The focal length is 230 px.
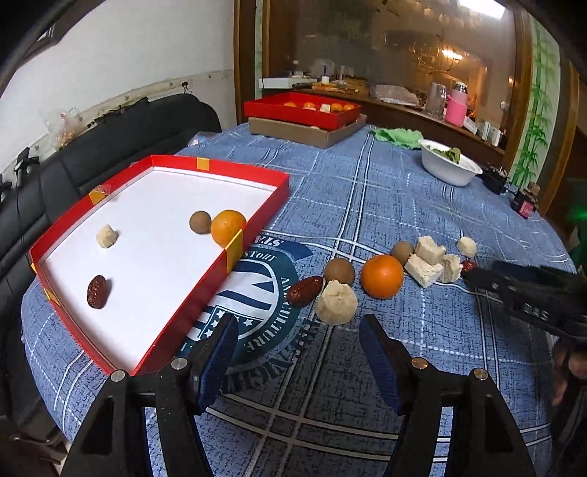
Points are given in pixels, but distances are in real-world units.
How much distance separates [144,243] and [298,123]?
15.66 inches

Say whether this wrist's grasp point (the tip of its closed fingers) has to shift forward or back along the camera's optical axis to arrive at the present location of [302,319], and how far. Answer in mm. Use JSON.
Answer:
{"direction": "forward", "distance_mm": 26}

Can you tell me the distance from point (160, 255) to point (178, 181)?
6.05 inches

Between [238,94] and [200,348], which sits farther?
[238,94]

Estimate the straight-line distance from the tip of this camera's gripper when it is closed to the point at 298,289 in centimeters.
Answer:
3.0

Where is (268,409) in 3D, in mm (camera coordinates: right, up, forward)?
(-15, -87, 111)

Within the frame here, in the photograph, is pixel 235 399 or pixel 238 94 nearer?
pixel 235 399

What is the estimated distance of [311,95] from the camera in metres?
0.544

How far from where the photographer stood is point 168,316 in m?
0.145

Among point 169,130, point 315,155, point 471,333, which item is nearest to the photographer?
point 471,333

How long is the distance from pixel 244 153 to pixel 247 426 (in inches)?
15.50

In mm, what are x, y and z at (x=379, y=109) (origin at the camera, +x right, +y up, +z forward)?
(326, 582, 682)

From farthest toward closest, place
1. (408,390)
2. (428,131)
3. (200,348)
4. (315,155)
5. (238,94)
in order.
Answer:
(238,94), (428,131), (315,155), (200,348), (408,390)

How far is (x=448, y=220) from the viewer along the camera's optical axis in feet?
0.833

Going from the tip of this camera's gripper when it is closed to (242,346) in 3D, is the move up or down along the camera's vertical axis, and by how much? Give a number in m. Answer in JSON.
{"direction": "down", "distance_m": 0.022}

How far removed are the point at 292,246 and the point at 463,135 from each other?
33.25 inches

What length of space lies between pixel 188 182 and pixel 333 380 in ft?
0.983

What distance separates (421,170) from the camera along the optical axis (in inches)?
14.69

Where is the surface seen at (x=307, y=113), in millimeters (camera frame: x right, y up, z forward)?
(26, 308, 399)

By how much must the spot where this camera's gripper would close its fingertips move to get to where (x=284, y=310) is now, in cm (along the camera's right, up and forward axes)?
(-0.7, -0.1, 3.1)

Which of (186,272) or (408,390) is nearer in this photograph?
(408,390)

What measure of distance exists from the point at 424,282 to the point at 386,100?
2.819 feet

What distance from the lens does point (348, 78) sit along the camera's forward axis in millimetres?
810

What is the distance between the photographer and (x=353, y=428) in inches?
4.02

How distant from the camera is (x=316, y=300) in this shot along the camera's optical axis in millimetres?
168

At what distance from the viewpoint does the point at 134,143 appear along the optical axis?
783 millimetres

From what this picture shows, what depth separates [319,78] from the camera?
2.849 feet
